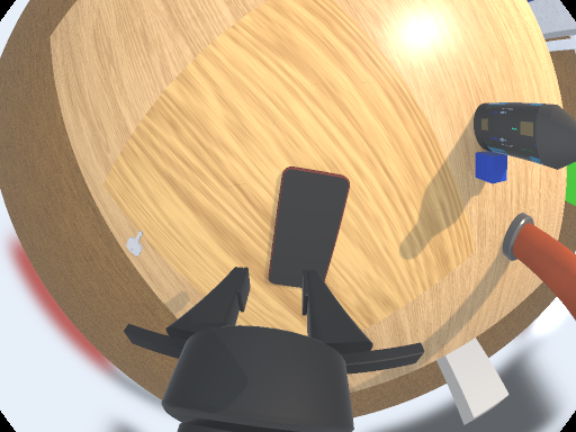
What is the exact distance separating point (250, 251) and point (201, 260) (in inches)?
2.74

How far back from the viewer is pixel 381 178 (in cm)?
21.8

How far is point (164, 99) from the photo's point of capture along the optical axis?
7.52 inches

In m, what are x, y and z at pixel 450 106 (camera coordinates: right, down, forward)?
(0.192, -0.129, 0.181)

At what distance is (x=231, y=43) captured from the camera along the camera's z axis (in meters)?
0.169

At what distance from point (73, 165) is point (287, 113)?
200.9 cm

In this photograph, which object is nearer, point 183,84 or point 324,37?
point 324,37

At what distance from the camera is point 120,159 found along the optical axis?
0.216m

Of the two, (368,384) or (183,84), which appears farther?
(368,384)

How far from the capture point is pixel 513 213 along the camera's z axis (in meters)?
0.224

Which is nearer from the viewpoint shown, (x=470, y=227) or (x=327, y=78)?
(x=327, y=78)

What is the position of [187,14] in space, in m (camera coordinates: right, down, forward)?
(-0.116, -0.232, 0.151)

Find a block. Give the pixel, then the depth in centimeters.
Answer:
(491, 167), 17.4 centimeters

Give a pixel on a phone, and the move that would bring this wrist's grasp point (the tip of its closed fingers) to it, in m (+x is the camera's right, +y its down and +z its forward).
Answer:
[306,224], offset (0.027, -0.028, 0.109)

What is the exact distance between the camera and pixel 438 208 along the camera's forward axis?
0.228 meters

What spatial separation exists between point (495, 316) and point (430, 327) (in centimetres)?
25.3

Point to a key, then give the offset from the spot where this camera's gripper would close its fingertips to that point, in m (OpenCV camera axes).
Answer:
(135, 244), offset (-0.214, 0.005, 0.135)

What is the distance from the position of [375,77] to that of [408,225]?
17.6 centimetres

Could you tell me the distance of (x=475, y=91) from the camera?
168mm

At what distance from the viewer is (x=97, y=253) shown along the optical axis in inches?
55.62
